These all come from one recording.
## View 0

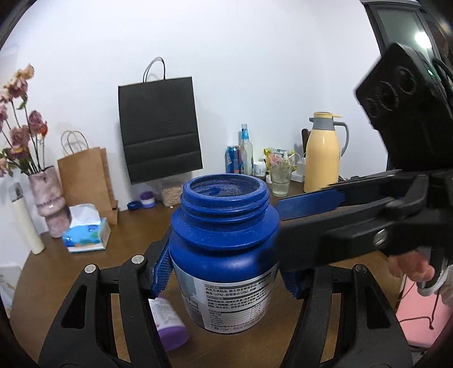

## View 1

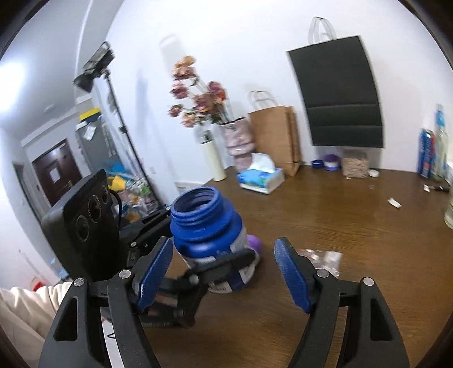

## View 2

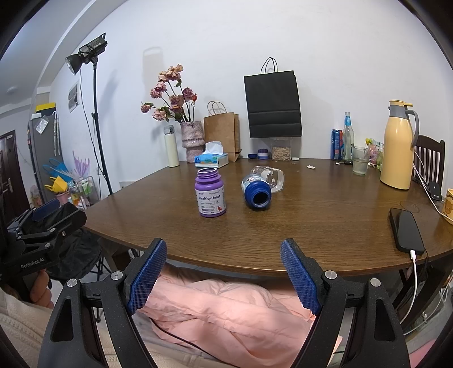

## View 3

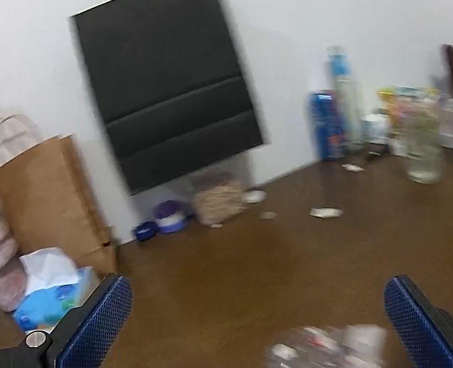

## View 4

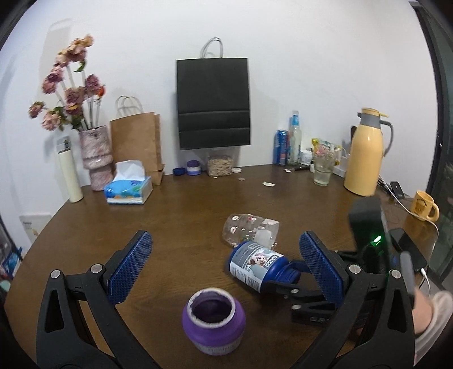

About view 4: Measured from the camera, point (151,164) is 59 centimetres away.
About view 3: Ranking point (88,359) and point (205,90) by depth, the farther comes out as point (205,90).
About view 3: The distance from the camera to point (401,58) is 73 centimetres.
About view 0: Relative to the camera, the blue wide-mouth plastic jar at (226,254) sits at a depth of 7 centimetres.
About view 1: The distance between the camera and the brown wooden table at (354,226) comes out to 32 centimetres.
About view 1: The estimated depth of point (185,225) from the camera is 12 centimetres.
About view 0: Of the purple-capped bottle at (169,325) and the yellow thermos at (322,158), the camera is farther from the yellow thermos.
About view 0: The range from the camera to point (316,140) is 55 centimetres.
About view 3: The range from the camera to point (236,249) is 47 centimetres.
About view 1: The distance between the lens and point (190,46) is 67 centimetres.
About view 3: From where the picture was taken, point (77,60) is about 50 centimetres away.
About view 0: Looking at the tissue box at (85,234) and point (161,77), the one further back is point (161,77).
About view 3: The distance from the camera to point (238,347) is 29 centimetres.
